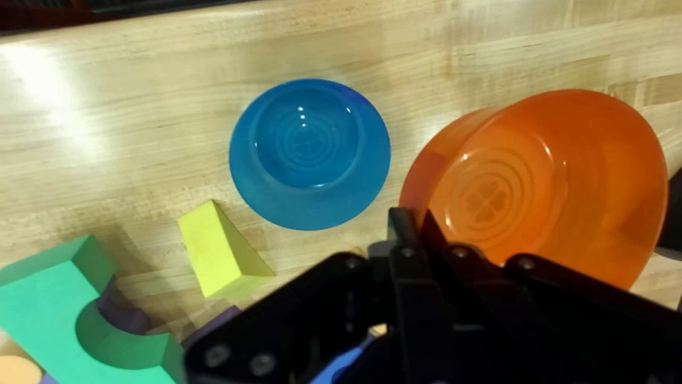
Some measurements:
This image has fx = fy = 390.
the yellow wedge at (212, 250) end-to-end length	9 centimeters
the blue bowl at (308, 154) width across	12 centimeters
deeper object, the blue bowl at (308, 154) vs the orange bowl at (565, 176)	the blue bowl
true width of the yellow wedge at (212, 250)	5 centimeters
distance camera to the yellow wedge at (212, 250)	33 centimeters
